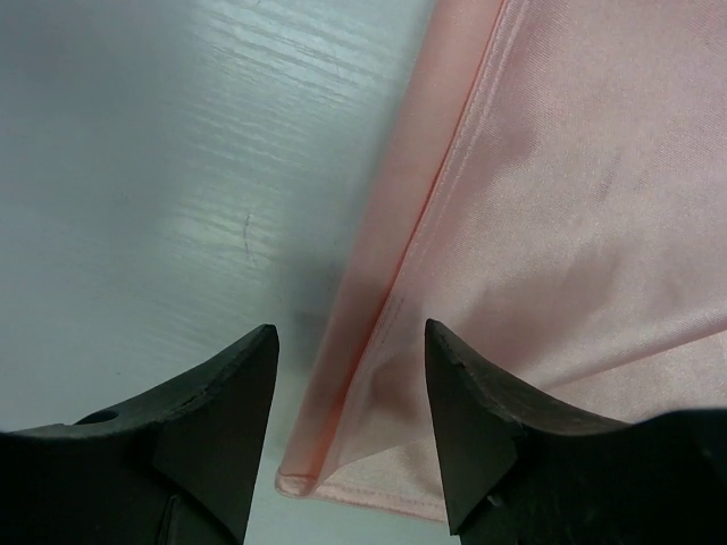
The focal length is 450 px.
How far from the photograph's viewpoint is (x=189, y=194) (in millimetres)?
157

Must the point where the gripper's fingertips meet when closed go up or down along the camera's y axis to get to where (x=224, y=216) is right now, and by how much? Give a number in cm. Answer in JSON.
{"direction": "up", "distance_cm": 4.0}

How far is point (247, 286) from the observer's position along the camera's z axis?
0.168m

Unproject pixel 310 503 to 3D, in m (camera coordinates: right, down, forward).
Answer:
(-0.025, 0.101, 0.199)

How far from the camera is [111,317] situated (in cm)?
17.3

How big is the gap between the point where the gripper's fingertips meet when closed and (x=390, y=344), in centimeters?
2.8

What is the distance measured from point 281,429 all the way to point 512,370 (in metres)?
0.098

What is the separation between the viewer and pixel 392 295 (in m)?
0.167

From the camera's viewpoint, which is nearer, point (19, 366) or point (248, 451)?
point (248, 451)

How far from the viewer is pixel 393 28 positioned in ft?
0.459

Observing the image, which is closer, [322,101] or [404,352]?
[322,101]

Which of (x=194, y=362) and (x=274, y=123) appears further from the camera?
(x=194, y=362)

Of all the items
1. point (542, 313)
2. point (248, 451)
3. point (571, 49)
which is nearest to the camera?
point (248, 451)

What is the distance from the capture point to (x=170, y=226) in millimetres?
161

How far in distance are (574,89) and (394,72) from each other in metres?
0.058

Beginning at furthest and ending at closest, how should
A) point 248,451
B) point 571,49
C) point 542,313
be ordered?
point 542,313
point 571,49
point 248,451

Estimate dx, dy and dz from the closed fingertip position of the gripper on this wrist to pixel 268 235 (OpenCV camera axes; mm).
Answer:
(-30, -34, 12)

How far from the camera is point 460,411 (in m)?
0.091

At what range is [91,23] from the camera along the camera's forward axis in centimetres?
14.0

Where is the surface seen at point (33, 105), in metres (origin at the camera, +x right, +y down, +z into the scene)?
(-0.111, -0.057, 0.148)

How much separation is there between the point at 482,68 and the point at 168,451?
137 millimetres

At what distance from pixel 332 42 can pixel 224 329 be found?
0.109 metres

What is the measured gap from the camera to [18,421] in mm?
187

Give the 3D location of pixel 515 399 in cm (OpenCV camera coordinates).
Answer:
(2.8, 2.3, 8.4)

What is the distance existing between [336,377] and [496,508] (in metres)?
0.114

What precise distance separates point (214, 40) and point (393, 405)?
145 mm

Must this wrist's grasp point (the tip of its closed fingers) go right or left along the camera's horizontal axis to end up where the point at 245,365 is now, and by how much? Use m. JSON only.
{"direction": "left", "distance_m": 0.024}
